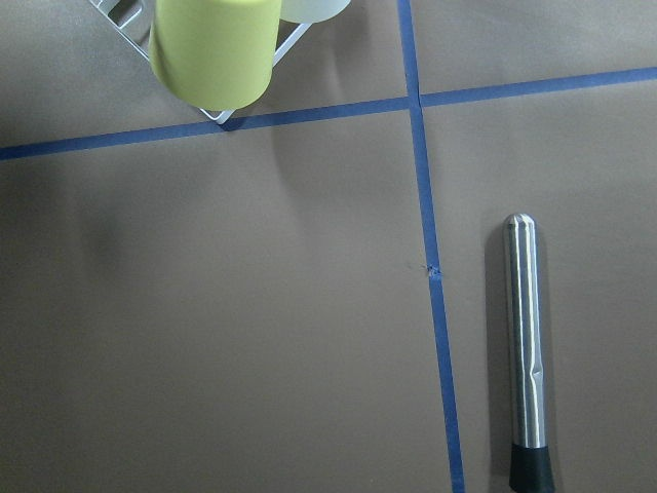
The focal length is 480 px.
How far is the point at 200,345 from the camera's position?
0.38m

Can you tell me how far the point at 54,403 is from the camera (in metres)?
0.38

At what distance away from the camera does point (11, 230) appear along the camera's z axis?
0.38 meters

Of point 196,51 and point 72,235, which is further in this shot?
point 72,235

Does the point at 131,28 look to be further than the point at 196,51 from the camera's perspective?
Yes

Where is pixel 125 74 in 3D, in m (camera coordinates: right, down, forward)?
(-0.162, -0.139, 0.380)

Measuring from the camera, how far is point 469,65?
1.222ft

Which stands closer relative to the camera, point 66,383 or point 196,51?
point 196,51

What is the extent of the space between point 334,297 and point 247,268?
7.2 cm

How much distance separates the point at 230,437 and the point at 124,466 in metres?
0.09

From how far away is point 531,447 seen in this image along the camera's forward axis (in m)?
0.35

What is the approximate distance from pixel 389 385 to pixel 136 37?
0.34m

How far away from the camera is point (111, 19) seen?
374mm

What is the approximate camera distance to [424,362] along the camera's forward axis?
0.37 m

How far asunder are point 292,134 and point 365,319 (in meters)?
0.16

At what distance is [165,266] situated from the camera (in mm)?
380

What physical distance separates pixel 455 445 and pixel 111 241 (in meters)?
0.32

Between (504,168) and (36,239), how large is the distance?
1.235 ft

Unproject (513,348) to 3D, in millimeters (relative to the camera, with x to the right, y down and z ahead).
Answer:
(140, 75, 361)

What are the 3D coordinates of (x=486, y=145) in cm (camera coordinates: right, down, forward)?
(12.2, -8.1, 37.2)

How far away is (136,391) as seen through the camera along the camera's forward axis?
15.02 inches
